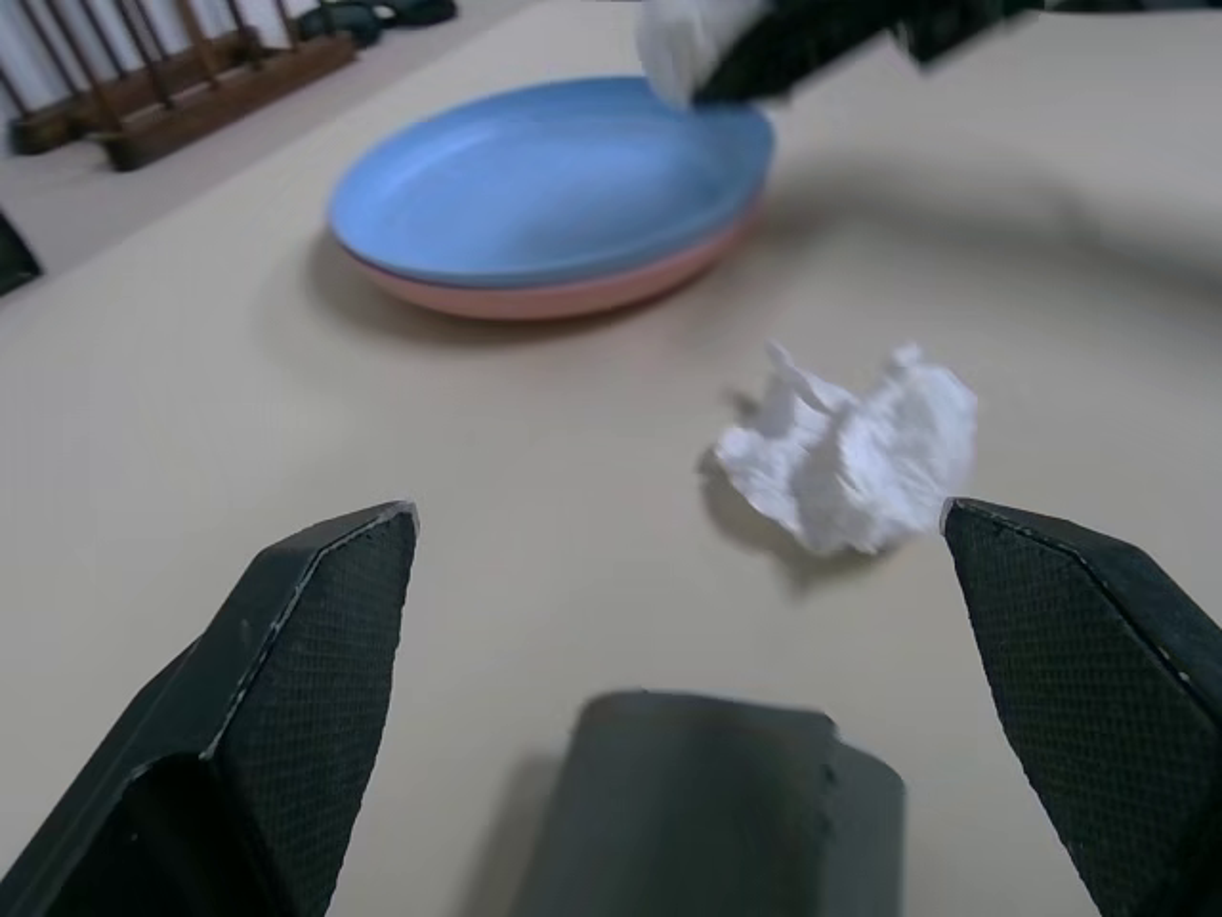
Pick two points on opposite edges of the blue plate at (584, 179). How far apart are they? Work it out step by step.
True size: about 18.9 cm
Opposite edges: (331, 213), (772, 154)
Apparent size = sqrt((772 - 331)^2 + (213 - 154)^2) = 445 px
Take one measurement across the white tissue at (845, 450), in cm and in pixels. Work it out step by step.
True size: about 7.0 cm
Opposite edges: (715, 448), (972, 452)
Apparent size = sqrt((972 - 715)^2 + (452 - 448)^2) = 257 px
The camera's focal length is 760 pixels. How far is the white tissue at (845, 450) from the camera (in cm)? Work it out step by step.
Distance = focal length * true size / apparent size = 760 * 7.0 / 257 = 20.7 cm
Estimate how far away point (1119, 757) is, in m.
0.07
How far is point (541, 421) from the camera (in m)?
0.25
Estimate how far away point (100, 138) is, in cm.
46.4
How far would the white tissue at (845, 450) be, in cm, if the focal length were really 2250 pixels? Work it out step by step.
Distance = focal length * true size / apparent size = 2250 * 7.0 / 257 = 61.3 cm
